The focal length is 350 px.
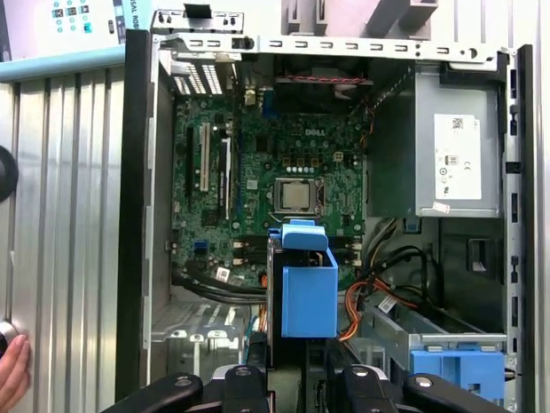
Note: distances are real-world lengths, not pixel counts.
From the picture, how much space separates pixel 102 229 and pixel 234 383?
42.0 cm

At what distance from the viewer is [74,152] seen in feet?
1.518

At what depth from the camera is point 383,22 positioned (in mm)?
453

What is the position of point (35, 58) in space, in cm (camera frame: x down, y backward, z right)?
(-18.6, -43.6, -30.1)

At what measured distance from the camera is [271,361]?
13.3 cm

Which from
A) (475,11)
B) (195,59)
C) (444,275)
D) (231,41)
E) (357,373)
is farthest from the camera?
(475,11)

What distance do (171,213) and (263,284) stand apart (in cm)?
14.6

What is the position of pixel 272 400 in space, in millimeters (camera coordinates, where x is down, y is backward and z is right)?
(73, -131, -1)

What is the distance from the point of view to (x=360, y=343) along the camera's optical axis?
0.387m

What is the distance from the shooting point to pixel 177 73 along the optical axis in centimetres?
35.0

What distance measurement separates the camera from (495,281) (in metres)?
0.328

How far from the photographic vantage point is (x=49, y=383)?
450 mm

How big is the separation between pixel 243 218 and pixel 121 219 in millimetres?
181

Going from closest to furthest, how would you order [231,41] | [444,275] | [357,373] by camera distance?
[357,373] < [231,41] < [444,275]

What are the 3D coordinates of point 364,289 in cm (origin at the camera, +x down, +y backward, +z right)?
(10.4, -43.7, 11.1)

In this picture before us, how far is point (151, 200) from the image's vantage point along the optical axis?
0.973 ft

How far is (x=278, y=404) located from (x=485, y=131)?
30.6 cm

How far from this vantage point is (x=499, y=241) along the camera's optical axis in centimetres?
31.6

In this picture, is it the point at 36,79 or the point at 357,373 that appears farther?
the point at 36,79

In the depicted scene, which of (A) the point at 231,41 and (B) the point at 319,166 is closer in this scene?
(A) the point at 231,41

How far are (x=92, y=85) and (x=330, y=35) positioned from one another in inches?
12.87

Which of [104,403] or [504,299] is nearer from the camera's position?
[504,299]

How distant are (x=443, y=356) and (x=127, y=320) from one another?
27.0cm
